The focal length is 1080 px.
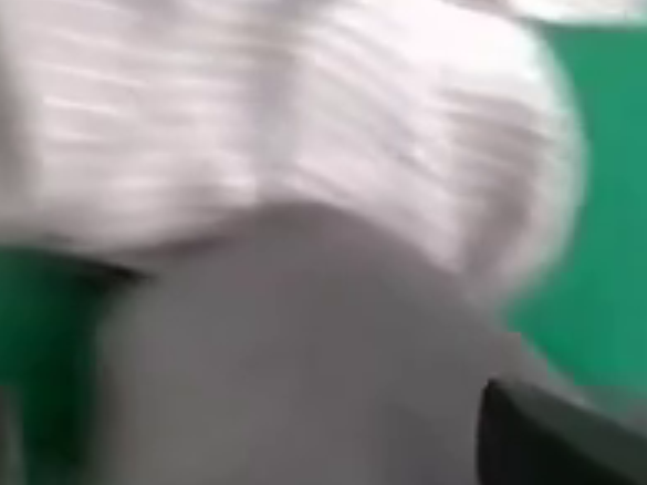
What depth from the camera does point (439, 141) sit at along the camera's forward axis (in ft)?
1.052

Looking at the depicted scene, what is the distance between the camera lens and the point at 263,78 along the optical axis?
0.283 m

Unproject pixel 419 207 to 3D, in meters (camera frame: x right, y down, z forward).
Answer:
(0.026, -0.010, 0.318)

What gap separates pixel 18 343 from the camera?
0.309 meters

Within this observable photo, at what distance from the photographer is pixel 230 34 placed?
0.273 m

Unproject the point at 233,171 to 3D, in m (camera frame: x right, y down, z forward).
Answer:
(-0.025, -0.019, 0.287)

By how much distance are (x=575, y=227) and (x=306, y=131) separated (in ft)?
0.363

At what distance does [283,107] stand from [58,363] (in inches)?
4.04

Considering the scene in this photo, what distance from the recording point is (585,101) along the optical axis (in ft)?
1.164

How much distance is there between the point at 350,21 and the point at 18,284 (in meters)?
0.120

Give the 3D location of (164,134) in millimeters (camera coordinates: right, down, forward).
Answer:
(-41, -27, 270)

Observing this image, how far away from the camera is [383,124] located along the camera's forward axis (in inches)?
12.03

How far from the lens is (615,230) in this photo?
0.366 metres

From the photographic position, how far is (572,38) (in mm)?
350

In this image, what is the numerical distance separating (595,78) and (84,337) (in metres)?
0.180

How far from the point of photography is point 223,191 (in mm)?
286
